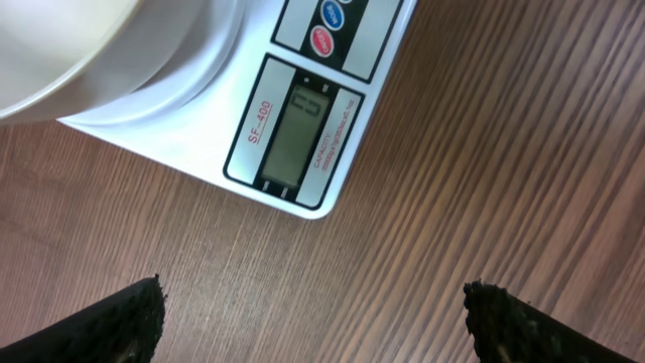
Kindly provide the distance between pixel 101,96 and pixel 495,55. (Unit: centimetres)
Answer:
~19.3 cm
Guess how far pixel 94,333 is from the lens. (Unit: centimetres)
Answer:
~6.8 cm
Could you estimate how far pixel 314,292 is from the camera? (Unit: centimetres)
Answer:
~20.1 cm
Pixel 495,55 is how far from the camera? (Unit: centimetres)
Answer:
~18.4 cm
